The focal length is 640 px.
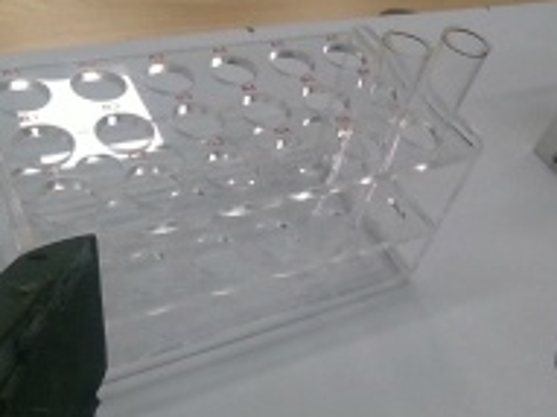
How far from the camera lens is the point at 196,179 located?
0.184 metres

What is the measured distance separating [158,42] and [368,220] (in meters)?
0.195

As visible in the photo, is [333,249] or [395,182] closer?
[395,182]

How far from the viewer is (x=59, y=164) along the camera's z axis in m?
0.177

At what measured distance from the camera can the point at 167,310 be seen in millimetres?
217

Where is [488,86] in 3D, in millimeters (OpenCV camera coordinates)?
(130, -75, 404)

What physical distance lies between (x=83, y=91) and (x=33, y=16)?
0.229 meters

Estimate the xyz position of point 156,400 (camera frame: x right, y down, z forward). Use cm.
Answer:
(-4.1, 6.4, 20.5)

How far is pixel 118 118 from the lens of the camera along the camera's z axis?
0.643 ft

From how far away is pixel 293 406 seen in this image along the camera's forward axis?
0.702 ft

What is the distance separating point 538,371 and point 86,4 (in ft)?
1.141

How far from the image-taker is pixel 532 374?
24.4 cm

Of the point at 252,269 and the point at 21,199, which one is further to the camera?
the point at 252,269

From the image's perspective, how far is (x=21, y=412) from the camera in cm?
6.4

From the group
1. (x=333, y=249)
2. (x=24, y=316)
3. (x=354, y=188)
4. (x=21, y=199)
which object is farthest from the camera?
(x=333, y=249)

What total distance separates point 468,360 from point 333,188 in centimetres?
9.9

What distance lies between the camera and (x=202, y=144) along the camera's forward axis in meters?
0.195
